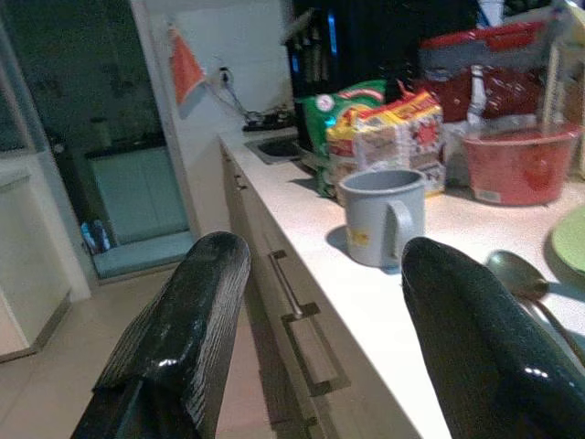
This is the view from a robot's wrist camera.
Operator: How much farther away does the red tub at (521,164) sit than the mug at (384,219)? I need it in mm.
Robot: 88
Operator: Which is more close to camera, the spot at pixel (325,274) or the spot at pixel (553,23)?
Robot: spot at pixel (325,274)
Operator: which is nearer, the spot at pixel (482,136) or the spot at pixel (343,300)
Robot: spot at pixel (343,300)
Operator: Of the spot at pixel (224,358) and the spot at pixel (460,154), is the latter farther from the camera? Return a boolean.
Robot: true
